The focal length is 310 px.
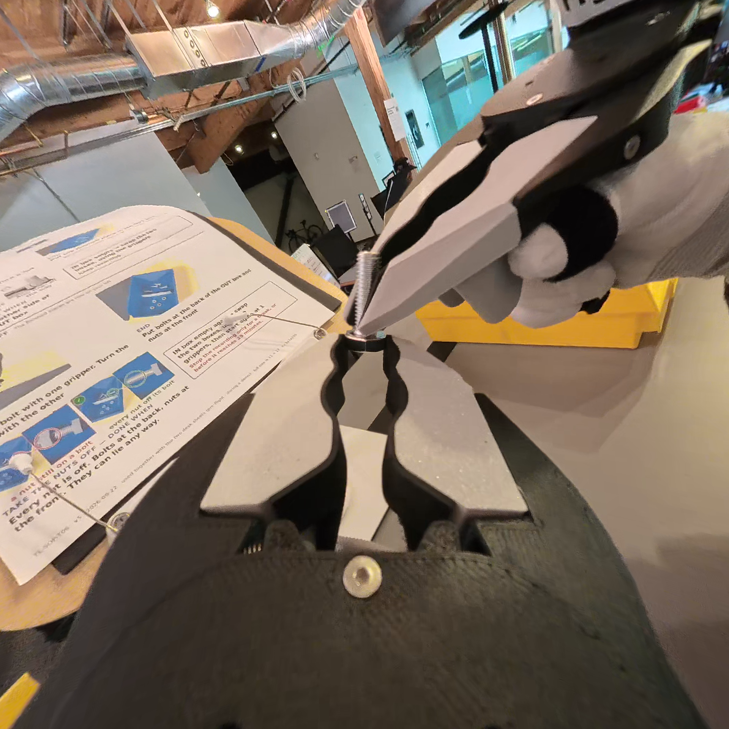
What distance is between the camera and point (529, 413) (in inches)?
12.82

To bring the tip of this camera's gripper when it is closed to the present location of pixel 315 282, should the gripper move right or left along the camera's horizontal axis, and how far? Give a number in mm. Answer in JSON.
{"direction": "left", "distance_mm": 55}

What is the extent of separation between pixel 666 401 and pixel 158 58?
11.982 feet

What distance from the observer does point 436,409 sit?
8.7 centimetres

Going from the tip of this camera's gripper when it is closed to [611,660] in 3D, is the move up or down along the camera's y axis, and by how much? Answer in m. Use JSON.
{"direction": "down", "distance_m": 0.050}

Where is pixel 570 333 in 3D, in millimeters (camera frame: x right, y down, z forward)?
(240, -35, 355)

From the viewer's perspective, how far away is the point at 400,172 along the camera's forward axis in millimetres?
2373

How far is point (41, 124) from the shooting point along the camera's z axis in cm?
304.7

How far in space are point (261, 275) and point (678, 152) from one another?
0.32 metres

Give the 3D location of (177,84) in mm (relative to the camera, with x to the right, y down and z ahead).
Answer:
(-1570, -2355, 2569)

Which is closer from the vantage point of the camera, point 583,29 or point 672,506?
point 583,29

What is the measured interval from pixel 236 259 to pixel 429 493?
33.9 centimetres

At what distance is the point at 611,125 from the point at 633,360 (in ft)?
1.03

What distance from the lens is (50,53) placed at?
2.65 metres

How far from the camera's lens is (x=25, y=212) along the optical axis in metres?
3.03

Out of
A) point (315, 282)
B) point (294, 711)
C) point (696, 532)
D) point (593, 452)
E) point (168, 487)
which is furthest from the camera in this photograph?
point (315, 282)

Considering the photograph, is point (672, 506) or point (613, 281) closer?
point (613, 281)

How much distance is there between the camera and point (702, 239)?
0.14 metres

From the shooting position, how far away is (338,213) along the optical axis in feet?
11.51

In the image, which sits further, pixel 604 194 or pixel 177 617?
pixel 604 194

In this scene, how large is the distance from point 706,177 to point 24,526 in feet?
1.27

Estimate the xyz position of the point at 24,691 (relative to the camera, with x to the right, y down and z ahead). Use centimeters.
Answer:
(-24.4, 23.5, 22.0)

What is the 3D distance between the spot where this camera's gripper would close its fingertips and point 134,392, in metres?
0.21

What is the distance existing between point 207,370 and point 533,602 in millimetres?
270

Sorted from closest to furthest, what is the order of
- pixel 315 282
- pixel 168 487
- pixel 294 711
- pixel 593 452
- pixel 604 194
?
pixel 294 711, pixel 168 487, pixel 604 194, pixel 593 452, pixel 315 282

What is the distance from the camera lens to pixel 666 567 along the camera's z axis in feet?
0.63

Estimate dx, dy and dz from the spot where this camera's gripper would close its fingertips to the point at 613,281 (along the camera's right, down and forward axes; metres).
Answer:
(0.124, -0.031, 0.010)
